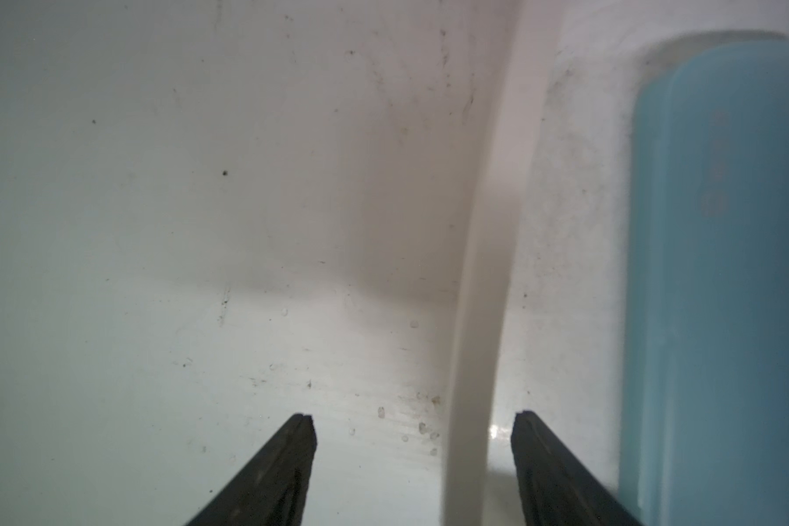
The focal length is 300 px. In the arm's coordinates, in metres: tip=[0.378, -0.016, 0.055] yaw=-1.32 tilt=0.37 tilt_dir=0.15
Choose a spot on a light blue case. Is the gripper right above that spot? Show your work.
Light blue case: pixel (737, 121)
Spot straight below the gripper: (413, 361)
Error right in the picture ≈ 0.127 m
Error up in the picture ≈ 0.097 m
Picture right, in the arm's axes = (cos(yaw), sin(yaw)) = (cos(-1.32), sin(-1.32)) = (0.248, -0.969)
Picture up, in the arm's axes = (-sin(yaw), cos(yaw)) = (0.969, 0.248)
Move = error right × picture right + error up × picture up = 0.127 × (0.248, -0.969) + 0.097 × (0.969, 0.248) = (0.125, -0.099) m
Target = tip + move = (0.378, -0.016) + (0.125, -0.099) = (0.503, -0.115) m
Length of the move = √(0.125² + (-0.099)²) = 0.159 m
Lined up (within 0.02 m)? 0.159 ≥ 0.02, so no
